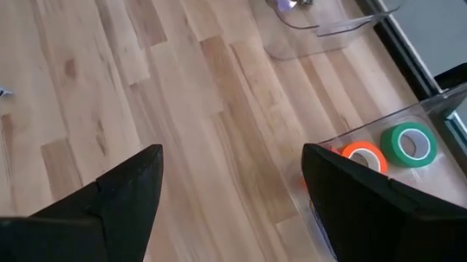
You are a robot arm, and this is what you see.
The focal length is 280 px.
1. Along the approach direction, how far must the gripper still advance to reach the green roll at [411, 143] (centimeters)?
about 24.5 cm
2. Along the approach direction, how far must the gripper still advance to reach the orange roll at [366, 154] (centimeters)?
about 23.4 cm
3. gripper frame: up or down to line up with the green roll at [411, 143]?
down
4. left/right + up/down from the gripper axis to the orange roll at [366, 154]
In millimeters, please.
199 mm to the right and 137 mm down
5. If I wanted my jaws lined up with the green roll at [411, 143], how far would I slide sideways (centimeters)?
26.5 cm to the right
